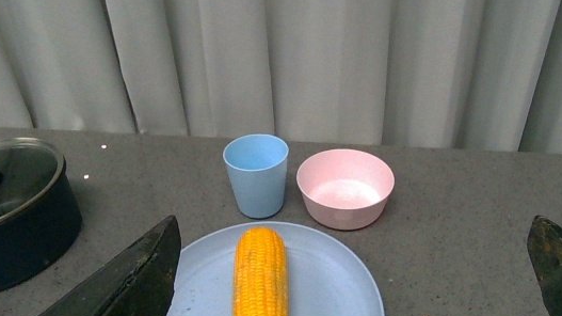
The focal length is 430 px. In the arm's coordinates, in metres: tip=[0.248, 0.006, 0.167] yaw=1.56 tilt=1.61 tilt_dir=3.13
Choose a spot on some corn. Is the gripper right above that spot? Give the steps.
Corn: at (259, 300)
Going straight down, the gripper lands: below the picture
Gap right in the picture ≈ -0.059 m
Gap up in the picture ≈ 0.179 m
Picture right, in the arm's axes = (cos(yaw), sin(yaw)) = (cos(1.56), sin(1.56)) = (0.011, 1.000)
Picture up, in the arm's axes = (-sin(yaw), cos(yaw)) = (-1.000, 0.011)
Move = gap right * picture right + gap up * picture up = -0.059 * (0.011, 1.000) + 0.179 * (-1.000, 0.011) = (-0.180, -0.057) m
New position = tip + move = (0.248, 0.006) + (-0.180, -0.057) = (0.068, -0.051) m
Distance to move = sqrt((-0.180)^2 + (-0.057)^2) = 0.189 m
Lined up (within 0.02 m)? 0.189 >= 0.02, so no
